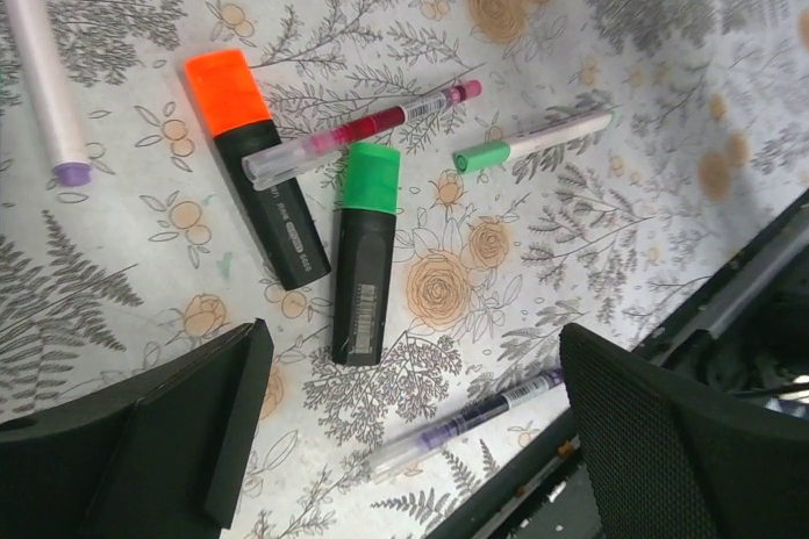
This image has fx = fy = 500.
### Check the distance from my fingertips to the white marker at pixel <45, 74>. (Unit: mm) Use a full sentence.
From the fingertips, the distance to the white marker at pixel <45, 74> comes to 168 mm.

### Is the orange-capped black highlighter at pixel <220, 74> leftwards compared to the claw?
Yes

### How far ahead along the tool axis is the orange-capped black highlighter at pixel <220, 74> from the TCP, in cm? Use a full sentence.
In the pointing direction, the distance still to close between the jaws and the orange-capped black highlighter at pixel <220, 74> is 11.4 cm.

